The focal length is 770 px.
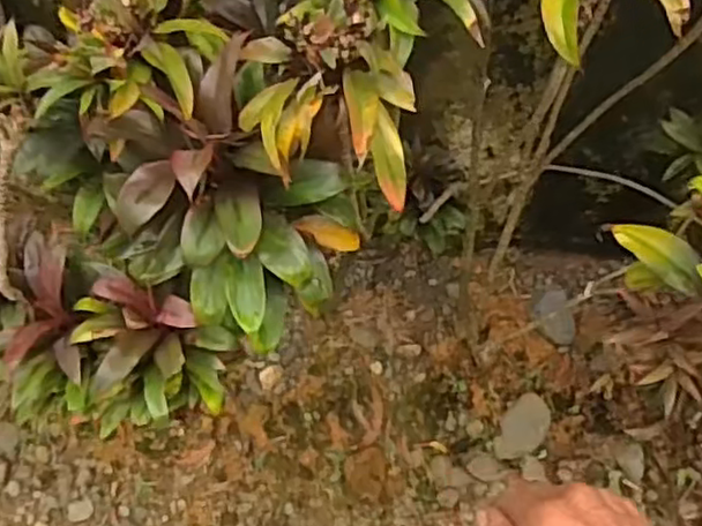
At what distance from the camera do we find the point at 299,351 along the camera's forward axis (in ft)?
4.91

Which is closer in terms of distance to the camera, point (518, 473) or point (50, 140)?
point (50, 140)

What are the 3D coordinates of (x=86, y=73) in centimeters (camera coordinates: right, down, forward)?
(-17.5, -12.5, 50.2)

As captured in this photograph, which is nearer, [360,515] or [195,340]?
[195,340]

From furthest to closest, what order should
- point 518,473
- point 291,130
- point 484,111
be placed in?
1. point 518,473
2. point 484,111
3. point 291,130

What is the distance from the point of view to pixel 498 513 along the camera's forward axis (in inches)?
17.41

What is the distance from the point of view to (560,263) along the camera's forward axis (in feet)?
5.09

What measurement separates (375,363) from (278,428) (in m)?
0.22

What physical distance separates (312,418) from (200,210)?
952mm

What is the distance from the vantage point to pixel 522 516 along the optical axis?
0.43 metres

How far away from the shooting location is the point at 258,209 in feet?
1.59

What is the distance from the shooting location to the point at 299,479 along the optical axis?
1373 millimetres

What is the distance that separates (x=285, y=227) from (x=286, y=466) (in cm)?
93.0

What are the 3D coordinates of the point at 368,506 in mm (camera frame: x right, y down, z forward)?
(32, 434, 1367)

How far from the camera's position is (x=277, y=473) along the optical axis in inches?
54.23

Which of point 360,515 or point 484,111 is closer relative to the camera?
point 484,111

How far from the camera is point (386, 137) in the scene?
1.528 feet

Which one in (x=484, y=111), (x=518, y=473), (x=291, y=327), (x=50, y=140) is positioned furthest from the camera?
(x=291, y=327)

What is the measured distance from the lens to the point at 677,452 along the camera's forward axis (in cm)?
132.0

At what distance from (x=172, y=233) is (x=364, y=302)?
1.03m

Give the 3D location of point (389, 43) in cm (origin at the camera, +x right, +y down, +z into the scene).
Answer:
(2.6, -14.6, 50.5)

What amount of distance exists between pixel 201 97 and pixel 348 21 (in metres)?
0.10

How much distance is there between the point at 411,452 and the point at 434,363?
177 mm
